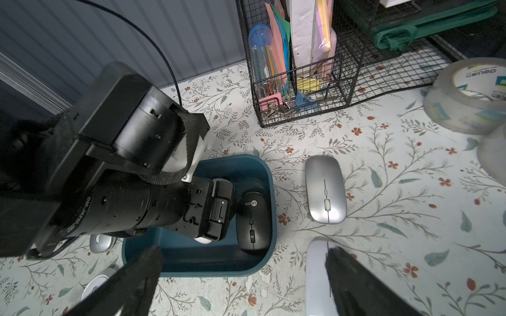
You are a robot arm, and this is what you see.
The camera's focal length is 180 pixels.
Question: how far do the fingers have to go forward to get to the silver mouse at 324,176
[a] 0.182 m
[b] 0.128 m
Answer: [a]

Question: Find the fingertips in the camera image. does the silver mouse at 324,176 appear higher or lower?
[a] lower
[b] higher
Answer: [b]

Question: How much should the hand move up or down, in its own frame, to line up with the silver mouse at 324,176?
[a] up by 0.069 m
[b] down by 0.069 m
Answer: [b]

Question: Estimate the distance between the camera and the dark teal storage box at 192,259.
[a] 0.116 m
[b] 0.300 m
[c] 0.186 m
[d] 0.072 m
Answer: [b]

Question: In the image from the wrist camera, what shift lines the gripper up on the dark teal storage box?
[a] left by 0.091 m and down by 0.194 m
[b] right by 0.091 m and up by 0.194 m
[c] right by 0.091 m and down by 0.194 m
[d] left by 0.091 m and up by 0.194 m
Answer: [a]

